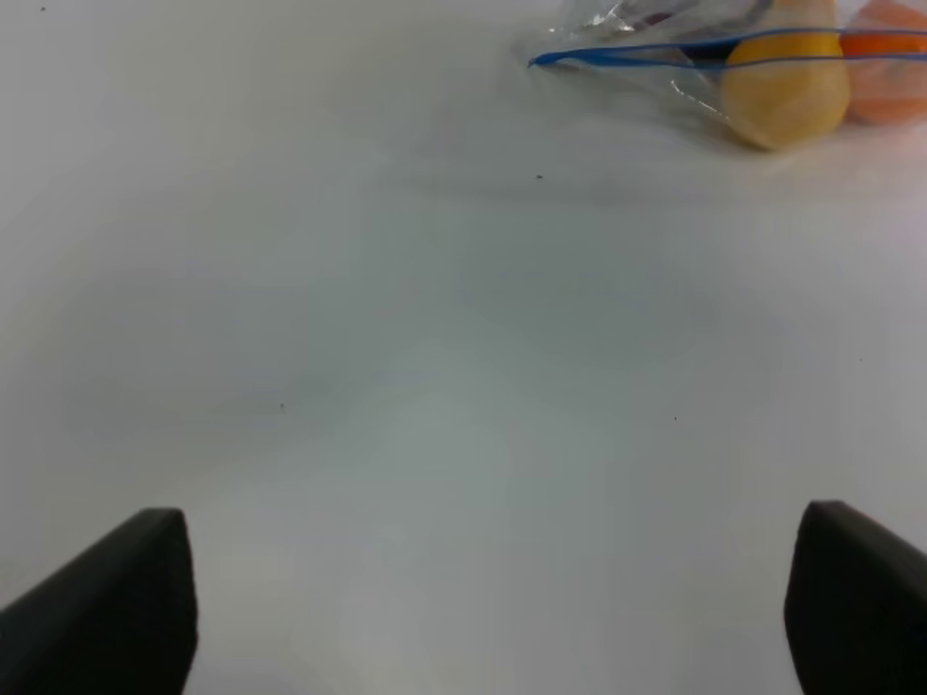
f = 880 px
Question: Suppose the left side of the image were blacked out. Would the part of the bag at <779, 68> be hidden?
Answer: no

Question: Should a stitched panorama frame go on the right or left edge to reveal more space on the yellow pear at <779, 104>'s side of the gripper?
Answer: right

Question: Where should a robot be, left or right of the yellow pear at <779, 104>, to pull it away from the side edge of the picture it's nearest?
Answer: left

